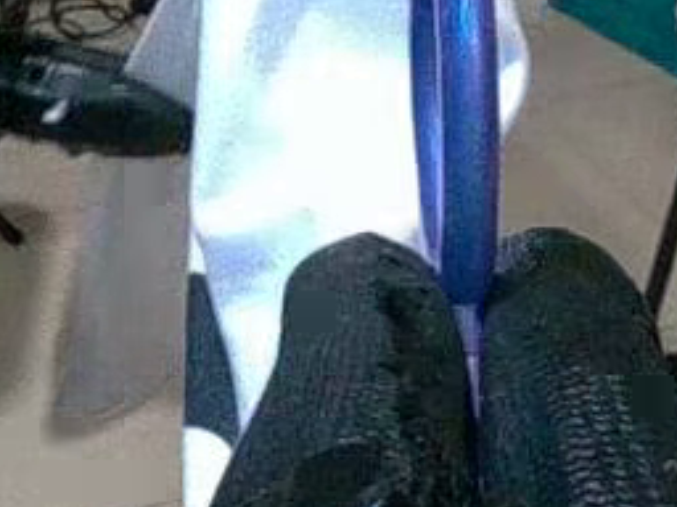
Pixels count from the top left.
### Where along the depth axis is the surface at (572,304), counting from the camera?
The surface at (572,304) sits about 81 mm away.

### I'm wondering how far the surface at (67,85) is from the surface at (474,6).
Estimated: 244 mm.

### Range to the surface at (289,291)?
About 86 mm from the camera.

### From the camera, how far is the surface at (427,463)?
That's 66 mm.

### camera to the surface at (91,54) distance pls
Estimated at 329 mm.

